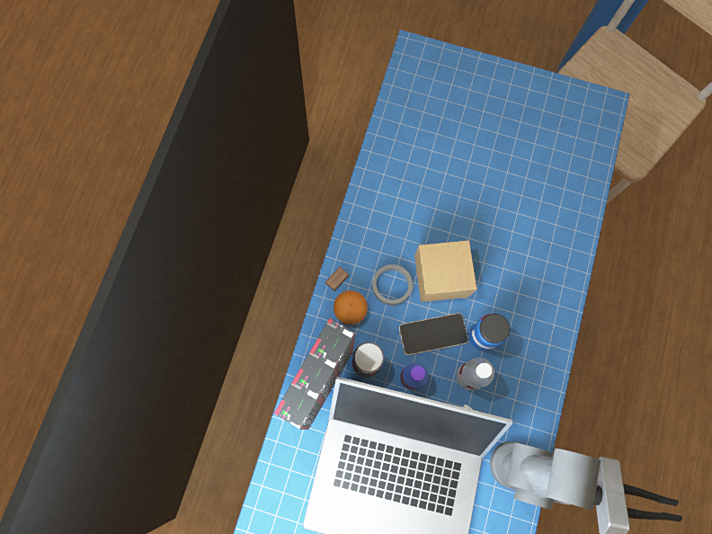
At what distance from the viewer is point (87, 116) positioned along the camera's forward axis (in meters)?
2.524

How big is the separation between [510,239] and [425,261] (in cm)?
25.0

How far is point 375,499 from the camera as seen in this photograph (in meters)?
1.350

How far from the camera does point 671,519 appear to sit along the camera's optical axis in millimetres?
1240

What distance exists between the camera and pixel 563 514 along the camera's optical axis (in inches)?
85.99

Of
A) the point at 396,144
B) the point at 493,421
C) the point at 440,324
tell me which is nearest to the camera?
the point at 493,421

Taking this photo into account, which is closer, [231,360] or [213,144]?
[213,144]

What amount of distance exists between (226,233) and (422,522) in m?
0.900

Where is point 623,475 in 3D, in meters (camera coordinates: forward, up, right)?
(2.222, -0.739, 0.950)

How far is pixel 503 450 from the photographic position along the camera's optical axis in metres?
1.359

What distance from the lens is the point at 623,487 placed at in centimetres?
125.4

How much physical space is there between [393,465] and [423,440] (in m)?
0.085

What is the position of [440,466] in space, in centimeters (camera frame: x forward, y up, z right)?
(137.0, -43.6, 18.4)

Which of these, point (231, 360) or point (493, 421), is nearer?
point (493, 421)

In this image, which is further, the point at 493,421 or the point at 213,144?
the point at 213,144

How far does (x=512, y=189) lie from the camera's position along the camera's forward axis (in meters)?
1.549

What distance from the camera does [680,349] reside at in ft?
7.675

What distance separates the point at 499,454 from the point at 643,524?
1.183 m

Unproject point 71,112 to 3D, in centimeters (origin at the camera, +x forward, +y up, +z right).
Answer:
(252.7, 62.4, -115.2)

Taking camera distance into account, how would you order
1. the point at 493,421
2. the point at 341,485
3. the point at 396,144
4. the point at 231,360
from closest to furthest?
the point at 493,421 → the point at 341,485 → the point at 396,144 → the point at 231,360

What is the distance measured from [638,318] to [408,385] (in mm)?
1399

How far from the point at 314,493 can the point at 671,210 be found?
189.2cm

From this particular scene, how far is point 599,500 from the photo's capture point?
1248 mm
